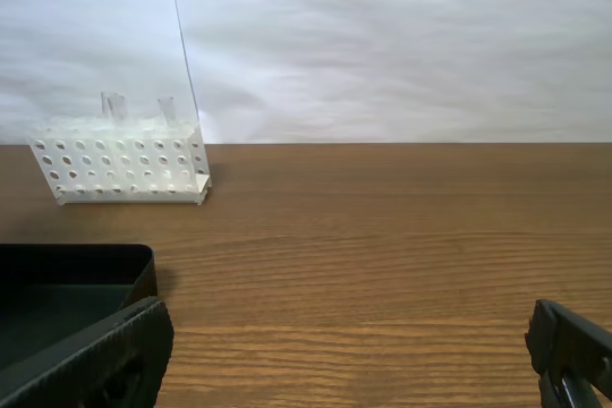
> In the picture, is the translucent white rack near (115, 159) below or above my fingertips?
above
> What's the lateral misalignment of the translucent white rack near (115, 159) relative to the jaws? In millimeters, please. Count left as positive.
290
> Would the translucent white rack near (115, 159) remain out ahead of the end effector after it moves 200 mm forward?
yes
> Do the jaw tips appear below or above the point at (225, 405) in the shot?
above
